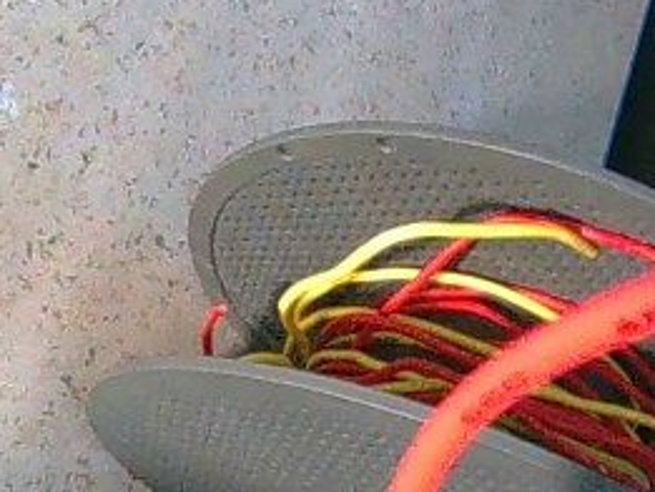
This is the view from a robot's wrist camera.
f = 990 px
Subtracting the depth of the grey perforated spool seen at 259,450 from that of pixel 146,159 gives 74 millimetres.
The distance between the lens and pixel 425,99 is 450 millimetres.
Taking depth into account, pixel 69,144 and the grey perforated spool seen at 259,450 are 106 millimetres apart.
From where the picture was taken, pixel 156,402 is about 232 millimetres away.
